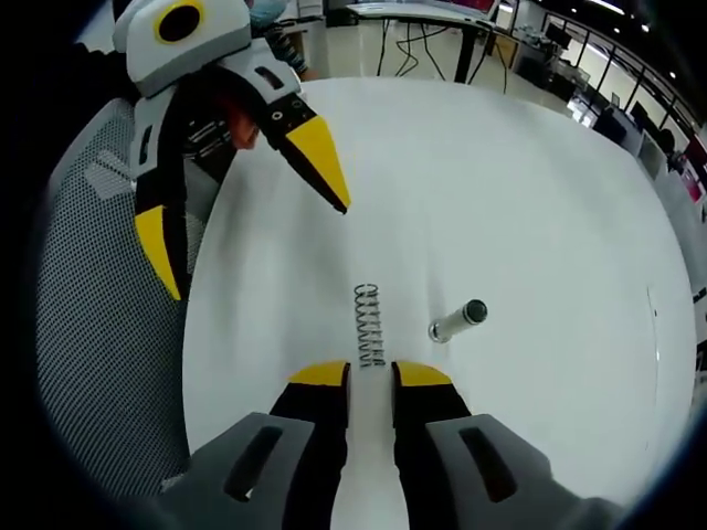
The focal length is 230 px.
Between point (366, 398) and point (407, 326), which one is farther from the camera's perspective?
point (407, 326)

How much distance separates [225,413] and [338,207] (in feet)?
0.525

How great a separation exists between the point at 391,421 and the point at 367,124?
297 mm

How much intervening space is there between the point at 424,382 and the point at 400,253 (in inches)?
4.12

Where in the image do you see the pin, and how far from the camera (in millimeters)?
(457,320), 103 millimeters

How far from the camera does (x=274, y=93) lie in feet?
0.304

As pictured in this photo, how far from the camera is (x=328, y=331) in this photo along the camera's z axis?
0.148m

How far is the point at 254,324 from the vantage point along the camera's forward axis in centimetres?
15.0

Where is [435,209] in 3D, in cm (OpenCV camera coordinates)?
(6.3, -4.5, 19.0)

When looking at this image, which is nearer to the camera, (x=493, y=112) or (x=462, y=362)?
(x=462, y=362)

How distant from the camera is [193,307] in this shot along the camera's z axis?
0.509ft

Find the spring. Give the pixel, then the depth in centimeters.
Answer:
(369, 322), 14.9 centimeters

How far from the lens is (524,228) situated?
0.182 m

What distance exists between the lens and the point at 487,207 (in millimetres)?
192

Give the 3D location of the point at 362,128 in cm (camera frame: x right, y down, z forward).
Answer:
(0.0, -15.8, 24.6)

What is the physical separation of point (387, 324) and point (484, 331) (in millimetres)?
70

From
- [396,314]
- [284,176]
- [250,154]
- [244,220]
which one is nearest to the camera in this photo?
[396,314]

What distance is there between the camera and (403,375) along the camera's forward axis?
9.2cm

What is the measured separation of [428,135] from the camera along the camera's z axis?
0.240 meters
